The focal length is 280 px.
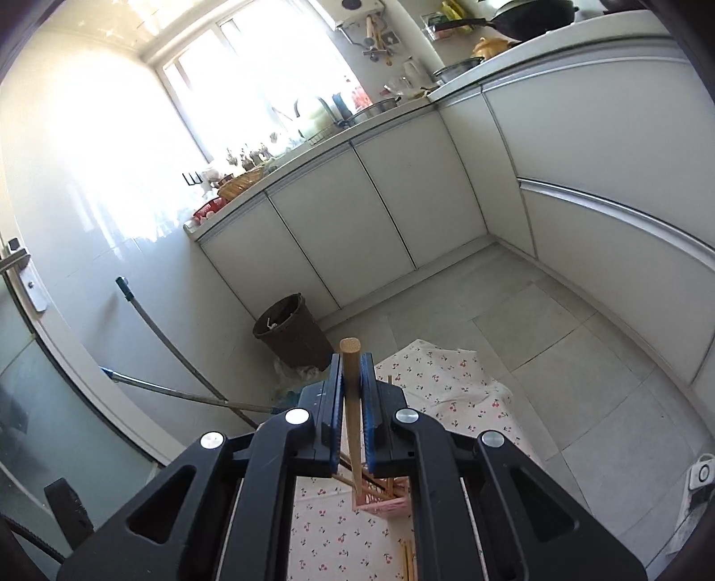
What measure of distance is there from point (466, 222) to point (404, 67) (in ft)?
3.442

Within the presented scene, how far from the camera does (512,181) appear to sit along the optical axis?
2.442 ft

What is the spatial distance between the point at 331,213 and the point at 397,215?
27.6cm

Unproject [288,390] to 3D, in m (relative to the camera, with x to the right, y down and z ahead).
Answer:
(-0.252, 0.378, 1.026)

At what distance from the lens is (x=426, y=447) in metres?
0.062

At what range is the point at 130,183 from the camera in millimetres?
767

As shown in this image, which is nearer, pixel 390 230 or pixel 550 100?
pixel 550 100

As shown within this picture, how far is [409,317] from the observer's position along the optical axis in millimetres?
1145

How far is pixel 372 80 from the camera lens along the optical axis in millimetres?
1260

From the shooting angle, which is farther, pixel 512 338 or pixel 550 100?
pixel 512 338

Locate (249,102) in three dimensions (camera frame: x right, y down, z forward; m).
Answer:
(-0.652, -1.215, 1.335)

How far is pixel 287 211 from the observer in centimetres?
108.4

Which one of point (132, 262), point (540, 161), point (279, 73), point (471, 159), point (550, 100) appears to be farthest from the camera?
point (279, 73)

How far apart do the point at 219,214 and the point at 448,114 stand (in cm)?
103.1

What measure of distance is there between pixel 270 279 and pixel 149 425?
0.869 meters

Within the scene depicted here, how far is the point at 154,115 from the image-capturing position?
1.023 m

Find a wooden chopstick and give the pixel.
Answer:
[351,402]

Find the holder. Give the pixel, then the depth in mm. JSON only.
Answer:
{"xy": [384, 502], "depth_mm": 261}

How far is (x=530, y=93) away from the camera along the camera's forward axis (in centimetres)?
40.9
